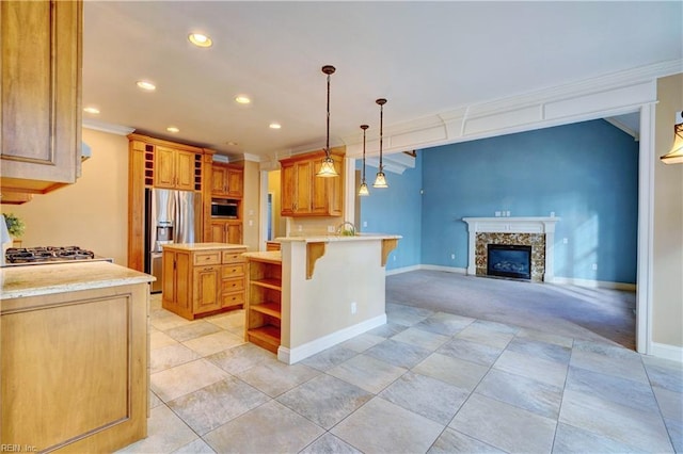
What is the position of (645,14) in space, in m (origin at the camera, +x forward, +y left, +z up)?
(2.15, -2.14, 1.50)

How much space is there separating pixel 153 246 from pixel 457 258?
6963 mm

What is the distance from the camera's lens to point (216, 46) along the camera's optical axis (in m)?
2.58

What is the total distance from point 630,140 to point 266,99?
6.94 metres

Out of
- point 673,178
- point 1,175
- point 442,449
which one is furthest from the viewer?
point 673,178

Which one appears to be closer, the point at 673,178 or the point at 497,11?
the point at 497,11

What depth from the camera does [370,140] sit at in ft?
16.2

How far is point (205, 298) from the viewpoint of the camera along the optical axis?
3.91m

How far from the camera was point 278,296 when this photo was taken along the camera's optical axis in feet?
10.9

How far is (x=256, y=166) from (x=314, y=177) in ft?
6.84

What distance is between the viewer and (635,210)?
5.87m

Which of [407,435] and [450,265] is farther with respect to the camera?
[450,265]

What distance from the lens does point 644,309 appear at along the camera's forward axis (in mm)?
2945

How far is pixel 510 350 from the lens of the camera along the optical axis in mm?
3043

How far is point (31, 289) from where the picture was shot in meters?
1.35

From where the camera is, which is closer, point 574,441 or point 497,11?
point 574,441

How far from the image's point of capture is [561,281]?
6719 mm

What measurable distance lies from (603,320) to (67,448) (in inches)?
215

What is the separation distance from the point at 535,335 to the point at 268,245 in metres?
4.57

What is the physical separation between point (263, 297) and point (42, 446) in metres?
2.02

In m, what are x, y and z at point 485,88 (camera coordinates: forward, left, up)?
(3.34, -1.57, 1.51)

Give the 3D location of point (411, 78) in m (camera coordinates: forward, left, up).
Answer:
(3.11, -0.71, 1.52)

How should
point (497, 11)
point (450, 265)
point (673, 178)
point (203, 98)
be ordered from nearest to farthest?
1. point (497, 11)
2. point (673, 178)
3. point (203, 98)
4. point (450, 265)
